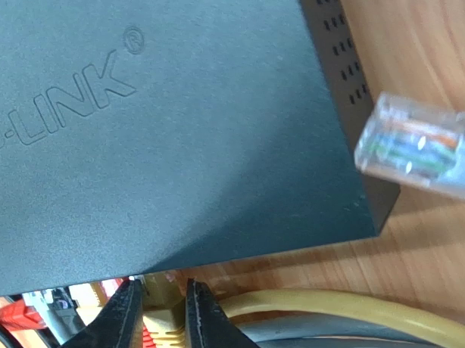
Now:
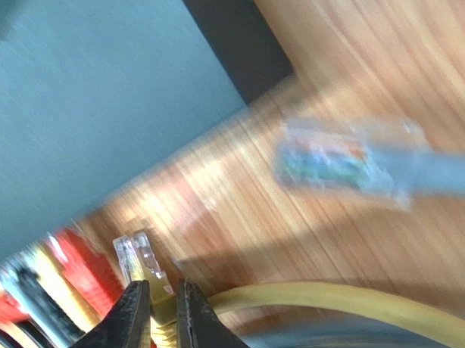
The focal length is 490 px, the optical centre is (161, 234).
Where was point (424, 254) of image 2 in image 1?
[460, 283]
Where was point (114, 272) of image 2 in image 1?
hidden
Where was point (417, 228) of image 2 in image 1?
[459, 259]
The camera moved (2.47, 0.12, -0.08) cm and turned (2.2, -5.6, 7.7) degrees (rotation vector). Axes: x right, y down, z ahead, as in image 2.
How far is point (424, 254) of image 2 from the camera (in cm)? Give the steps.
In image 1: (460, 283)
Lens distortion: small
Without the rotation = (460, 283) rotated by (-2.2, 5.6, -7.7) degrees = (537, 259)
Disparity in x = 537 - 424 = 113 px
Pixels from centre = 537 - 161 = 376 px
Depth = (focal length * move right - pixels from centre * move ahead) / disparity = (490 * 2.47 - 376 * (-0.08)) / 113 = (1210.3 - (-30.08)) / 113 = 1240.38 / 113 = 11.0 cm
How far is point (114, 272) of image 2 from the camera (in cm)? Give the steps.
In image 1: hidden, so can't triangulate
Depth: about 16.2 cm
